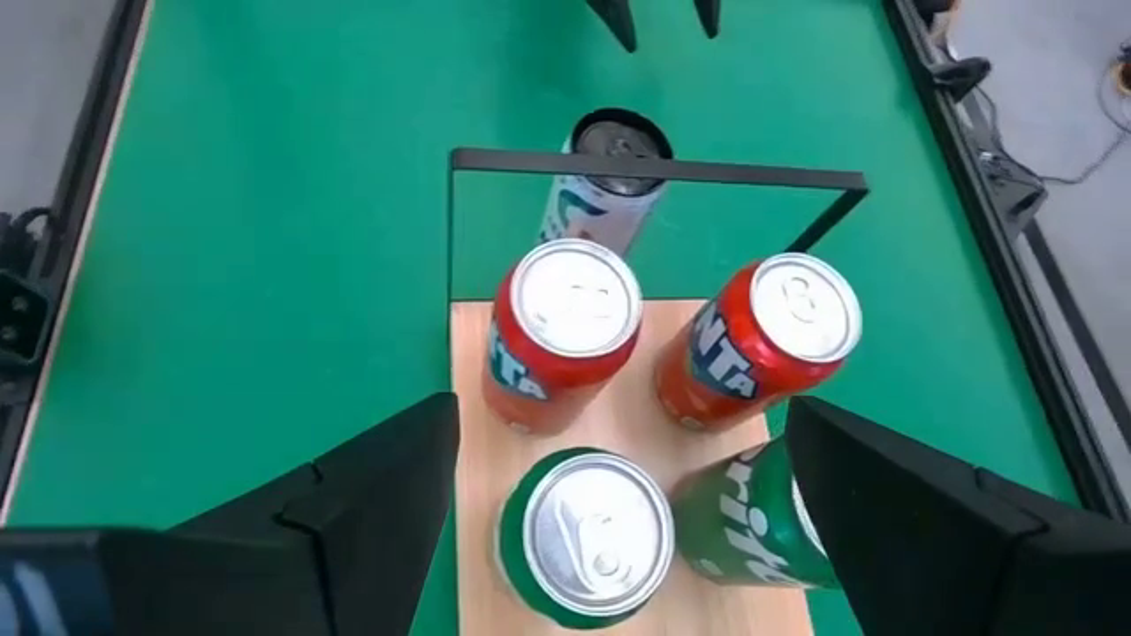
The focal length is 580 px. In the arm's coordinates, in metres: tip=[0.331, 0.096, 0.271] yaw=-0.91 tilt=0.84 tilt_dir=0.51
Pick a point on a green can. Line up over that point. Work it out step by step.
Green can: pixel (584, 530)
Where the gripper would land: (555, 505)
Gap right in the image ≈ 0.010 m
Gap up in the image ≈ -0.008 m
Image right, in the arm's axes = (cos(yaw), sin(yaw)) = (cos(-0.91), sin(-0.91)) = (0.614, -0.790)
Image up, in the arm's axes = (-sin(yaw), cos(yaw)) = (0.790, 0.614)
Move = gap right × image right + gap up × image up = 0.010 × (0.614, -0.790) + (-0.008) × (0.790, 0.614) = (0.000, -0.013) m
Target = tip + move = (0.331, 0.096) + (0.000, -0.013) = (0.331, 0.083) m
Distance to move = √(0.000² + (-0.013)²) = 0.013 m
Already lined up (within 0.02 m)? 0.013 < 0.02, so yes
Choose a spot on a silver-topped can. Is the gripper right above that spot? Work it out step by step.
Silver-topped can: pixel (598, 205)
Where the gripper would land: (555, 505)
Gap right in the image ≈ 0.021 m
Gap up in the image ≈ 0.147 m
Image right, in the arm's axes = (cos(yaw), sin(yaw)) = (cos(-0.91), sin(-0.91)) = (0.614, -0.790)
Image up, in the arm's axes = (-sin(yaw), cos(yaw)) = (0.790, 0.614)
Move = gap right × image right + gap up × image up = 0.021 × (0.614, -0.790) + 0.147 × (0.790, 0.614) = (0.129, 0.074) m
Target = tip + move = (0.331, 0.096) + (0.129, 0.074) = (0.460, 0.170) m
Distance to move = √(0.129² + 0.074²) = 0.149 m
Lined up (within 0.02 m)? 0.149 ≥ 0.02, so no
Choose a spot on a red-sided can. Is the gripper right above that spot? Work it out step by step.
Red-sided can: pixel (767, 338)
Where the gripper would land: (555, 505)
Gap right in the image ≈ 0.091 m
Gap up in the image ≈ 0.073 m
Image right, in the arm's axes = (cos(yaw), sin(yaw)) = (cos(-0.91), sin(-0.91)) = (0.614, -0.790)
Image up, in the arm's axes = (-sin(yaw), cos(yaw)) = (0.790, 0.614)
Move = gap right × image right + gap up × image up = 0.091 × (0.614, -0.790) + 0.073 × (0.790, 0.614) = (0.114, -0.027) m
Target = tip + move = (0.331, 0.096) + (0.114, -0.027) = (0.445, 0.069) m
Distance to move = √(0.114² + (-0.027)²) = 0.117 m
Lined up (within 0.02 m)? 0.117 ≥ 0.02, so no
